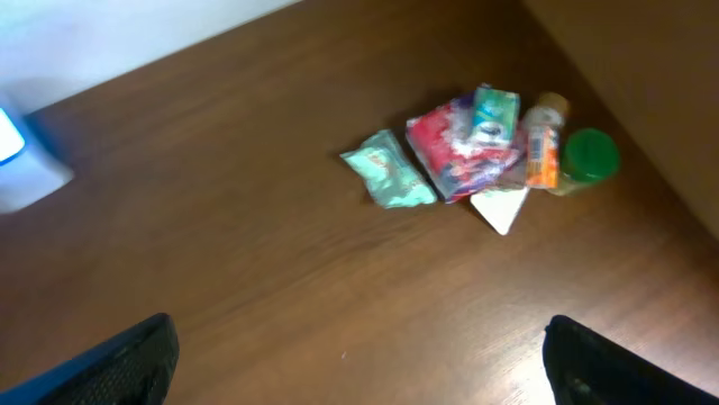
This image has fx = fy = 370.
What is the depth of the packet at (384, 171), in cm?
52.9
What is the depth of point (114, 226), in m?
0.507
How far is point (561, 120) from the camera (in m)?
0.505
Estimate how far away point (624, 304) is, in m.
0.488
